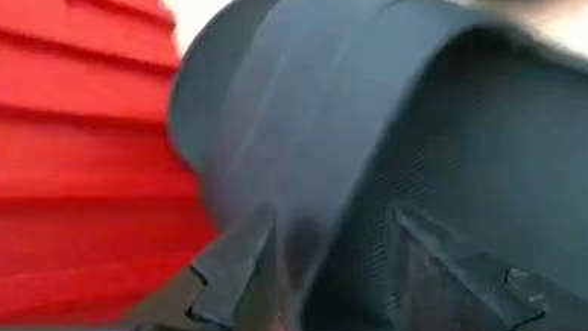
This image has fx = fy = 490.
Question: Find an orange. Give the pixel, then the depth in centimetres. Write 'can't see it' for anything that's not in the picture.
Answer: can't see it

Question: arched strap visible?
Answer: yes

